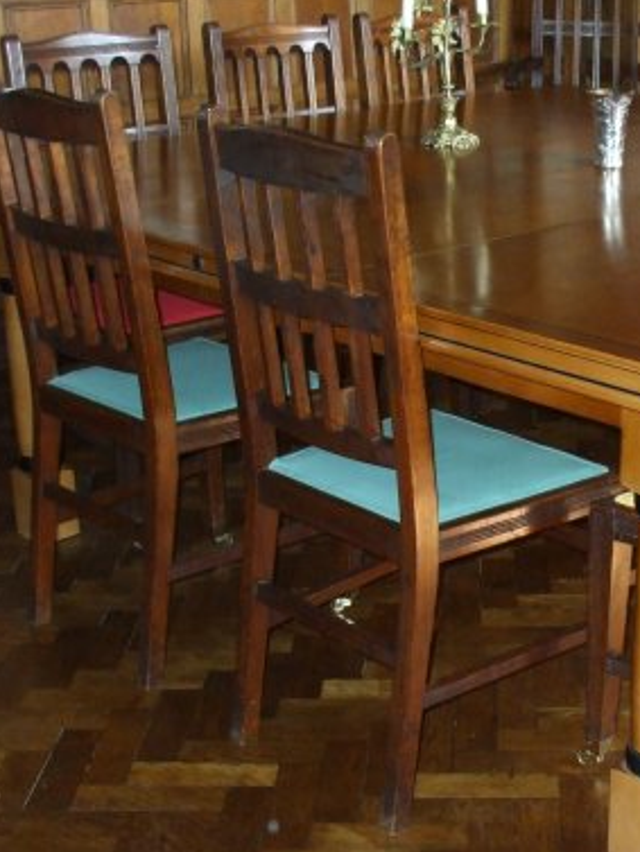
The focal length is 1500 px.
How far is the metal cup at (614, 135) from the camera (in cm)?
290.2
